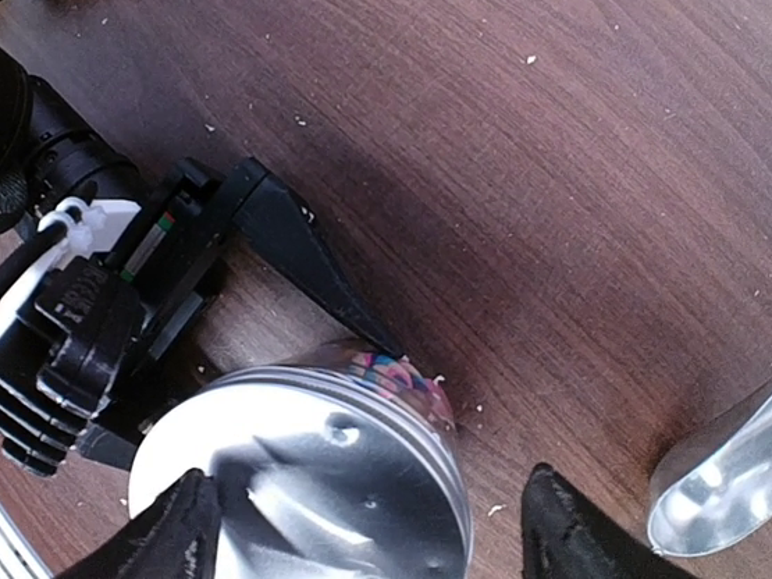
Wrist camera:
**Find: distance between gripper tips and the metal lid located at 340,492. Round it.**
Around 1 centimeter to the metal lid located at 340,492.

